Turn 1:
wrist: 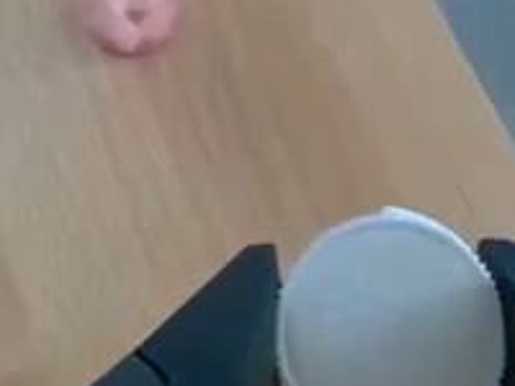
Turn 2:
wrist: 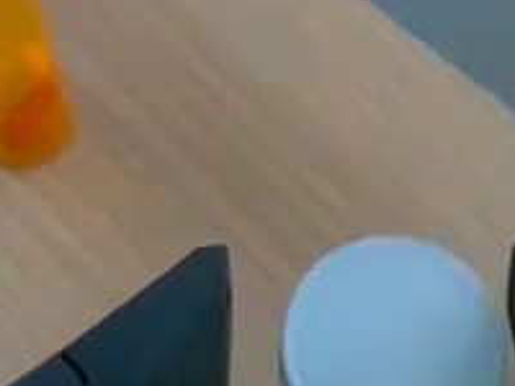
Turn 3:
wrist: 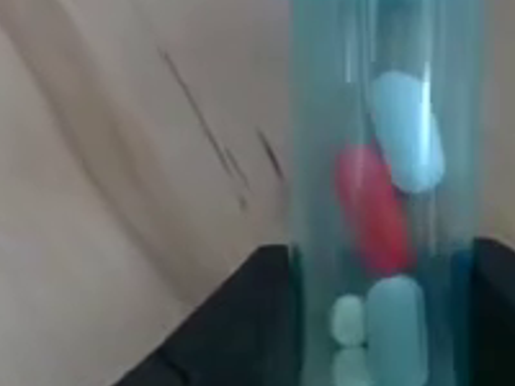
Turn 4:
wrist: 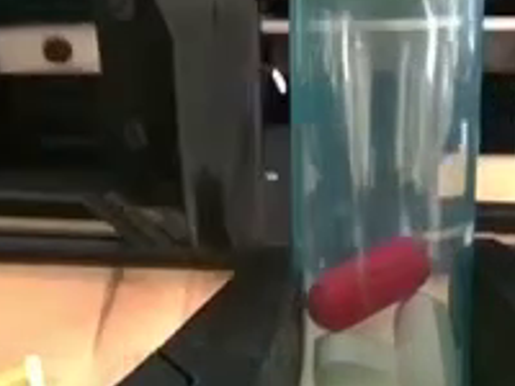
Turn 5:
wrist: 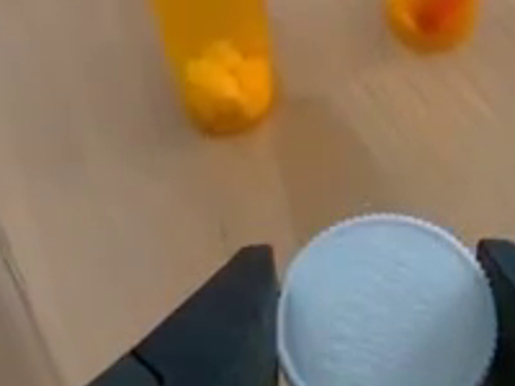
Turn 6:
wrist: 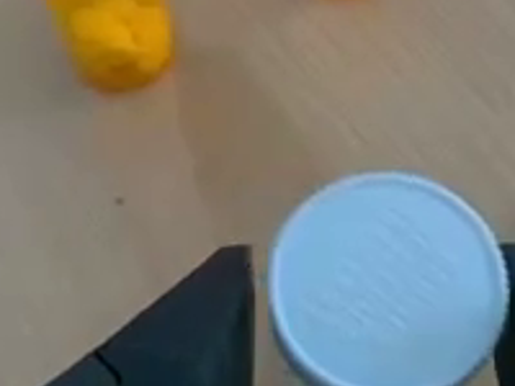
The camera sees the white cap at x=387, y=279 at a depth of 0.090 m.
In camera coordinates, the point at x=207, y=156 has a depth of 0.171 m.
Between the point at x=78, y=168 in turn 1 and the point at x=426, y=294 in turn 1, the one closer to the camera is the point at x=426, y=294 in turn 1.
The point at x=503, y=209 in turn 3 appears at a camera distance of 0.102 m.
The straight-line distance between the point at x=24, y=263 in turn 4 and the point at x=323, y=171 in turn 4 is 0.554 m.
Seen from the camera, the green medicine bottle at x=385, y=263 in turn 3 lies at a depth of 0.092 m.
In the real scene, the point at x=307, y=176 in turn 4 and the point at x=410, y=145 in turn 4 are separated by 0.014 m, point to point.
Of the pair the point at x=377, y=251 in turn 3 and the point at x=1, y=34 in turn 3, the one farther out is the point at x=1, y=34 in turn 3.
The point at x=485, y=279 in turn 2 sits 0.166 m from the camera.
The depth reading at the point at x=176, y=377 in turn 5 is 0.071 m.
